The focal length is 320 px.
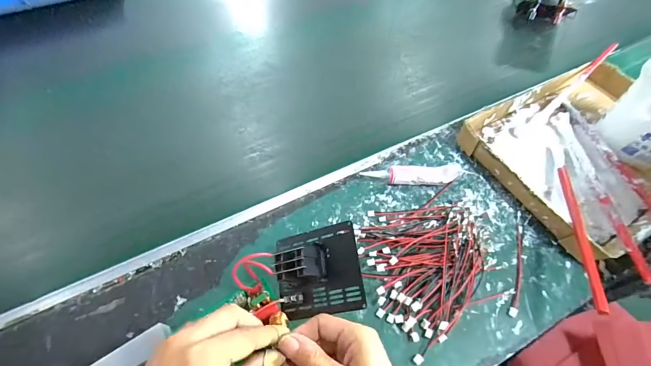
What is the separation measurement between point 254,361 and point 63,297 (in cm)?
27.4

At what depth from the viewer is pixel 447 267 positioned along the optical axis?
14.20 inches

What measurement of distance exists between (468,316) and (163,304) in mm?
339

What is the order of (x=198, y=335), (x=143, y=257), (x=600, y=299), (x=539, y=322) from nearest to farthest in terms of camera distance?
(x=198, y=335)
(x=600, y=299)
(x=539, y=322)
(x=143, y=257)

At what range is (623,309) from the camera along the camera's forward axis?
2.500ft

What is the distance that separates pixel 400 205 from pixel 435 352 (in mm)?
176

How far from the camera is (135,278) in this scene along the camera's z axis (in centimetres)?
37.3

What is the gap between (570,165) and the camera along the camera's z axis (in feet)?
1.534

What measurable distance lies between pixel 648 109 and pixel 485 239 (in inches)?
11.45

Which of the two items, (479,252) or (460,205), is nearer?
(479,252)

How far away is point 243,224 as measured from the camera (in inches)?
16.15

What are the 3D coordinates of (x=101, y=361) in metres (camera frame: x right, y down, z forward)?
(-0.198, 0.158, 0.278)

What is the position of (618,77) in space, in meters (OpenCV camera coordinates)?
(0.518, -0.187, 0.559)

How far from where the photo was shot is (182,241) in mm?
404

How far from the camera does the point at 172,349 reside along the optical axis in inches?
8.52

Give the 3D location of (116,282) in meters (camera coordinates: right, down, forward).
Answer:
(-0.247, 0.117, 0.372)

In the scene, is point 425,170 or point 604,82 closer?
point 425,170

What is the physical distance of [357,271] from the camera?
317 mm

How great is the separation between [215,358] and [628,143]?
1.947ft

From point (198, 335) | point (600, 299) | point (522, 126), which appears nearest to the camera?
point (198, 335)

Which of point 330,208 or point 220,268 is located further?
point 330,208

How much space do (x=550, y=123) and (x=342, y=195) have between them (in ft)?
1.184

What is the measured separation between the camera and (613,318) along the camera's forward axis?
75.3 cm
